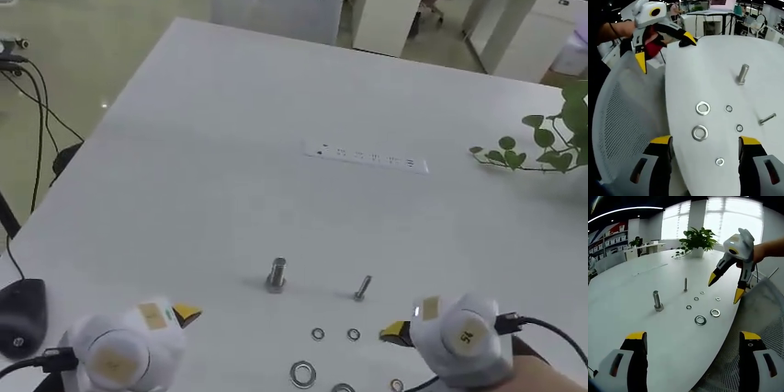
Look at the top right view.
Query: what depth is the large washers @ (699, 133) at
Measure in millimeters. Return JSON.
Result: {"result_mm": 178}
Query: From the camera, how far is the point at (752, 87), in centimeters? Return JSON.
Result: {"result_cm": 20.3}
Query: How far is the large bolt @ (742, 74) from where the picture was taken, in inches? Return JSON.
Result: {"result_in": 7.4}
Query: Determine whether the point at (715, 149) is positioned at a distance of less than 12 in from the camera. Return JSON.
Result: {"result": true}
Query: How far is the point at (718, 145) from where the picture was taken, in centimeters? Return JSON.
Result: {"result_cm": 15.6}
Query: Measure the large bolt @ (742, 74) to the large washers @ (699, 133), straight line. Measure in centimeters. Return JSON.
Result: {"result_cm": 18.6}
